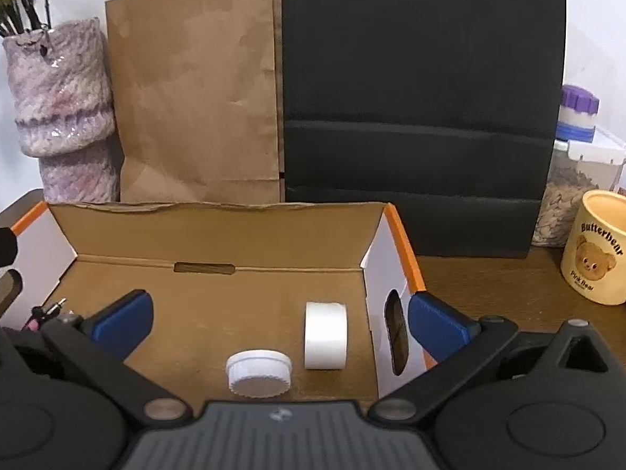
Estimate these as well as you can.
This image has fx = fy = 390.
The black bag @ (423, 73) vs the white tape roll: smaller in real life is the white tape roll.
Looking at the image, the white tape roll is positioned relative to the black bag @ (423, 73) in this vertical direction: down.
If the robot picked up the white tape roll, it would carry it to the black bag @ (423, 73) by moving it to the right in the frame.
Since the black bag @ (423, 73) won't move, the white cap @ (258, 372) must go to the right in the image to meet it.
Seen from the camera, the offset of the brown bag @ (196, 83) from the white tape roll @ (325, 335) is 12 cm left, 21 cm up and 15 cm forward.
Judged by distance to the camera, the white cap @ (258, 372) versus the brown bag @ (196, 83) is closer.
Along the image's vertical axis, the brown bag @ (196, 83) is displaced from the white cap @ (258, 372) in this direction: up.
